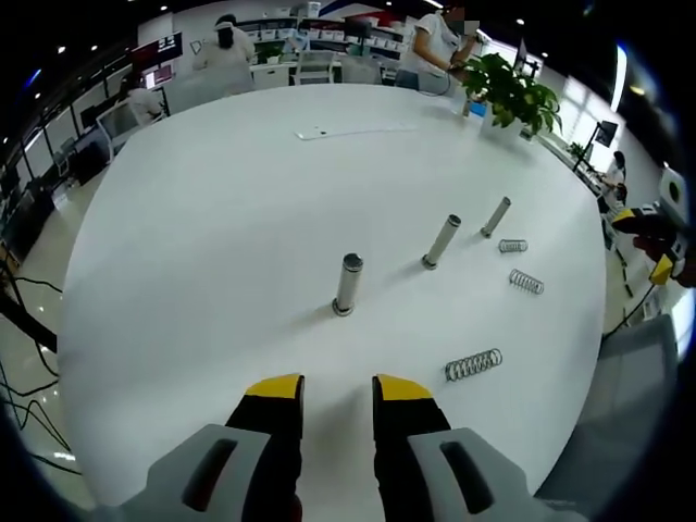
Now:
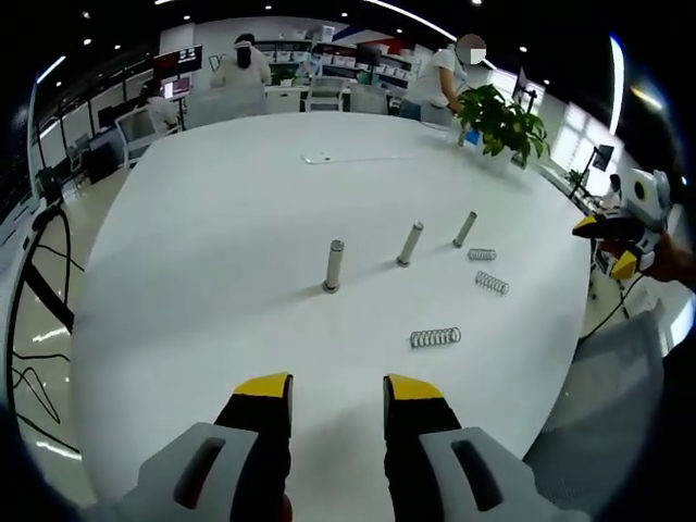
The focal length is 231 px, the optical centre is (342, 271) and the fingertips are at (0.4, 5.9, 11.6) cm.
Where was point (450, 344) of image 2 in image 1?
[490, 369]
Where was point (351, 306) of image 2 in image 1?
[371, 325]
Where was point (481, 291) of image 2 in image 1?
[515, 293]
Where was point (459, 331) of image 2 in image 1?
[500, 352]
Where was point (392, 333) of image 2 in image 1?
[420, 355]
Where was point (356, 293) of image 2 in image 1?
[376, 307]
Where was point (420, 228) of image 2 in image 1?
[456, 225]
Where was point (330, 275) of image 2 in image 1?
[342, 296]
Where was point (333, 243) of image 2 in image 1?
[347, 259]
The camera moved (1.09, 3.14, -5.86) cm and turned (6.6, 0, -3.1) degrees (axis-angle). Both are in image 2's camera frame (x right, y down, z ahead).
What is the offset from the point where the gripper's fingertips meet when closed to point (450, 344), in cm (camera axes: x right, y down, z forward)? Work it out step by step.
Match in image 1: (490, 369)
Lens distortion: too large to triangulate
Estimated depth ≈ 20.4 cm
Right of the camera ≈ 10.8 cm
Down from the camera ≈ 7.3 cm
From the fingertips = (right, down, depth) - fingertips = (10.8, 7.3, 20.4) - (0.4, 5.9, 11.6) = (10.4, 1.4, 8.8) cm
Between the fingers? no
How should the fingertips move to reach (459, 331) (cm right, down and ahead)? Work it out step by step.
Match in image 1: (500, 352)
Lens distortion: too large to triangulate
Estimated depth ≈ 21.2 cm
Right of the camera ≈ 12.2 cm
Down from the camera ≈ 6.2 cm
From the fingertips = (right, down, depth) - fingertips = (12.2, 6.2, 21.2) - (0.4, 5.9, 11.6) = (11.8, 0.3, 9.6) cm
Between the fingers? no
